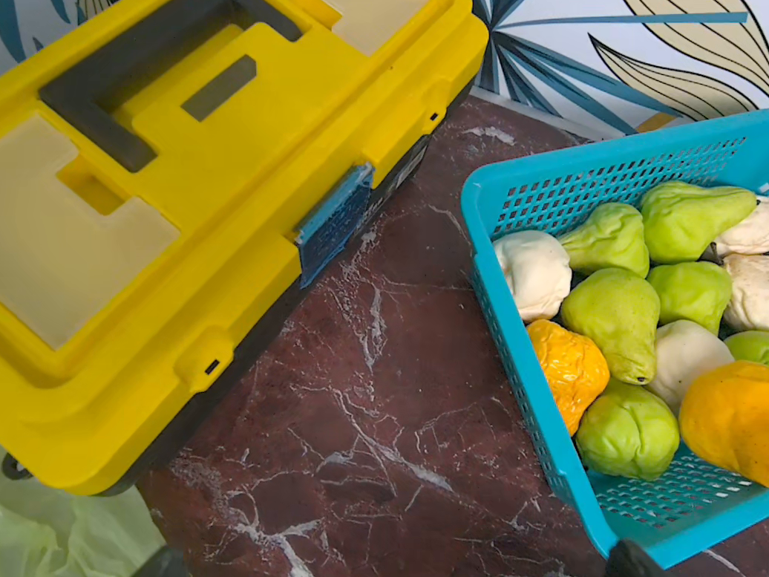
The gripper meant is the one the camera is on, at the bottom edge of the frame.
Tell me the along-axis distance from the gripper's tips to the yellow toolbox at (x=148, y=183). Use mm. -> 168 mm
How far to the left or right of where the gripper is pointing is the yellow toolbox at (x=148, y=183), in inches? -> 4.6 in to the left
